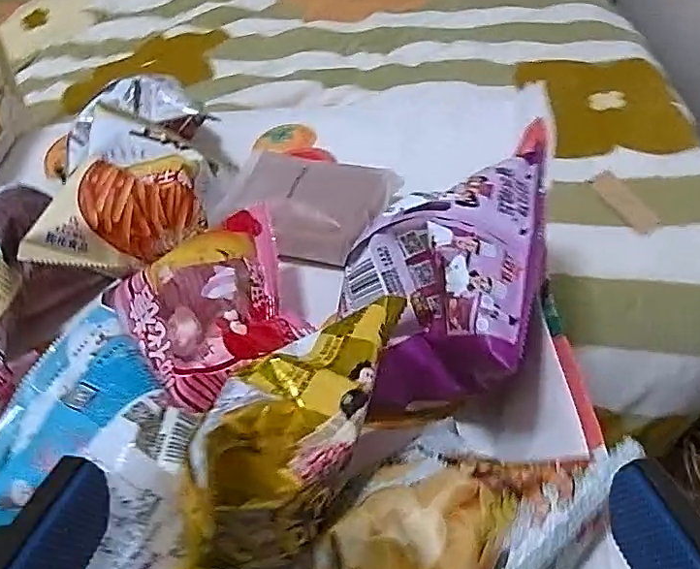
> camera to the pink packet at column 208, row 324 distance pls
24.8 cm
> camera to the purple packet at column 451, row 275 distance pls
22.5 cm
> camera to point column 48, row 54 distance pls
97.9 cm
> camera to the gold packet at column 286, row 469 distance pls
16.6 cm
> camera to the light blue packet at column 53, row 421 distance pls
20.3 cm
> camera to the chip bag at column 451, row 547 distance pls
15.8 cm
